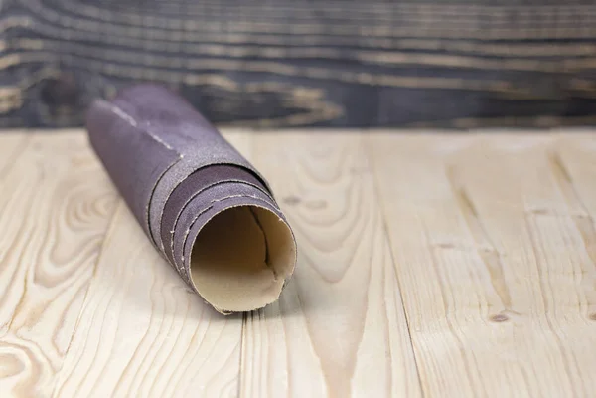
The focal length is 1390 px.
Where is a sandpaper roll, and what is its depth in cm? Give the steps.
Position in the image: (194, 197)
Opposite edges: (114, 99), (275, 298)
Apparent size = √((275 − 114)² + (298 − 99)²) = 256 px
Real size ≈ 13.0 cm
Distance = focal length × real size / apparent size = 1390 × 13.0 / 256 = 70.6 cm
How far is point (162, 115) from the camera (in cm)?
78.9
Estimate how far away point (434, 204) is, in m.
0.823
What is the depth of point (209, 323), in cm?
66.9
